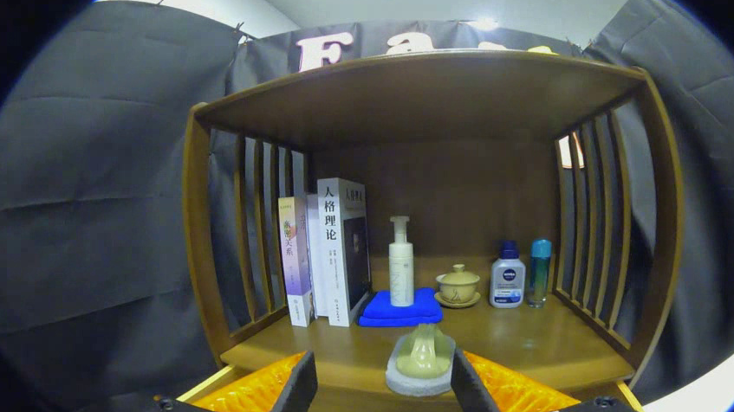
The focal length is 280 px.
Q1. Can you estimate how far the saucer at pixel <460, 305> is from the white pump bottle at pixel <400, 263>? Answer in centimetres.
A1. 13.8 centimeters

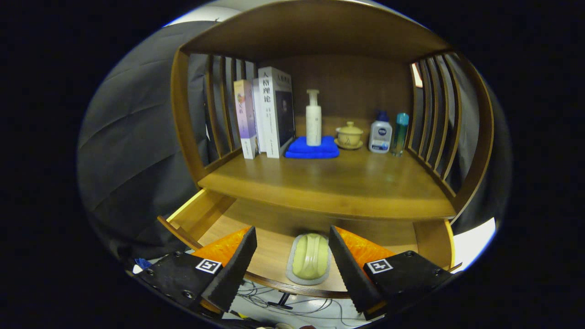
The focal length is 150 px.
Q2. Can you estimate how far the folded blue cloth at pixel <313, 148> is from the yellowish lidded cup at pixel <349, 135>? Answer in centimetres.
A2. 11.9 centimeters

